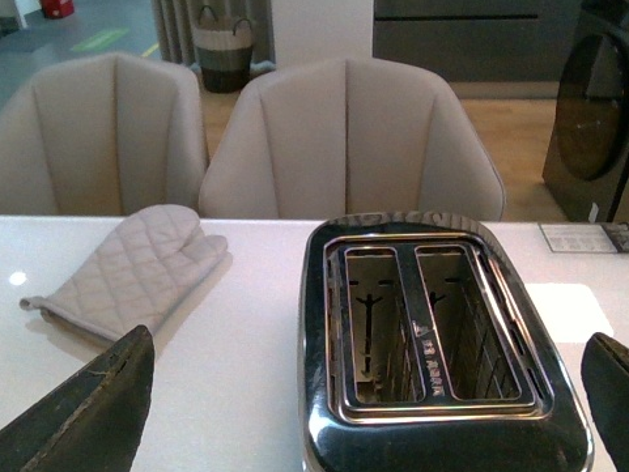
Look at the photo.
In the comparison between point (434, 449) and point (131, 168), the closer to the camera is point (434, 449).
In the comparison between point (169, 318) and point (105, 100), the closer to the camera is point (169, 318).
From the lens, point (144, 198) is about 39.5 inches away.
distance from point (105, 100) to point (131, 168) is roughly 5.3 inches
